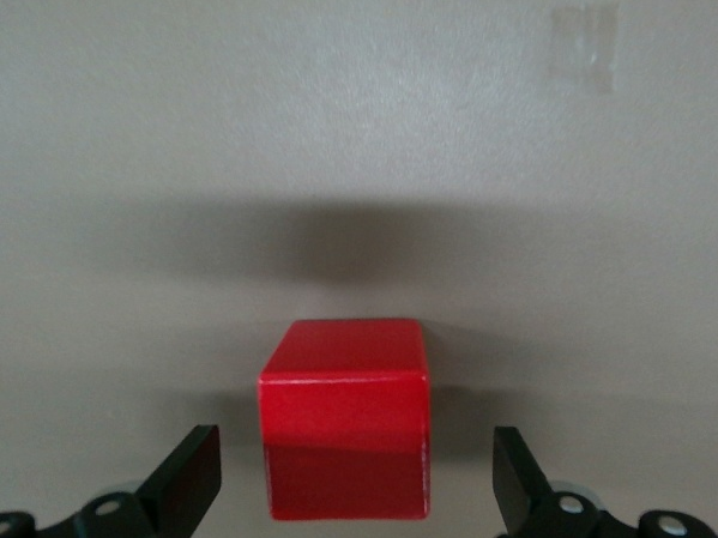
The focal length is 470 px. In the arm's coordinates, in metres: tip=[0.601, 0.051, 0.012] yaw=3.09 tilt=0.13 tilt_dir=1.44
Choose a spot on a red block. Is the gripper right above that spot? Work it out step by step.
Red block: pixel (345, 433)
Going straight down, the gripper lands at: (358, 437)
Gap right in the picture ≈ -0.001 m
Gap up in the picture ≈ 0.018 m
Picture right, in the arm's axes = (cos(yaw), sin(yaw)) = (cos(3.09), sin(3.09)) = (-0.999, 0.052)
Picture up, in the arm's axes = (-sin(yaw), cos(yaw)) = (-0.052, -0.999)
Move = gap right · picture right + gap up · picture up = -0.001 · (-0.999, 0.052) + 0.018 · (-0.052, -0.999) = (0.000, -0.018) m
New position = tip + move = (0.601, 0.051) + (0.000, -0.018) = (0.601, 0.033) m
Distance to move = √(0.000² + (-0.018)²) = 0.018 m
Lined up (within 0.02 m)? 0.018 < 0.02, so yes
